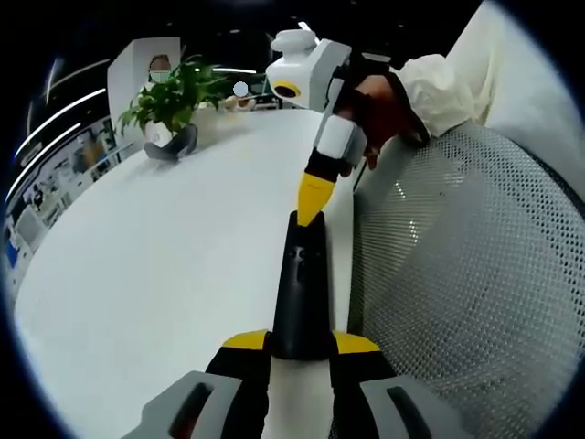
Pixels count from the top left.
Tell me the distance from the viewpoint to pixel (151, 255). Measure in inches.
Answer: around 6.9 inches
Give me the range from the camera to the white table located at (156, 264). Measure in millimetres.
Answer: around 166 millimetres
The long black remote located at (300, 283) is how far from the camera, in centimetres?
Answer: around 13.6 centimetres
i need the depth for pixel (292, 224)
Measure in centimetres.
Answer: around 18.1 centimetres
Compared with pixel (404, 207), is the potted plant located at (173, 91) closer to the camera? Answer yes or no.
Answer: no
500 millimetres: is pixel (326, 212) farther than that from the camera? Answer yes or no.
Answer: no
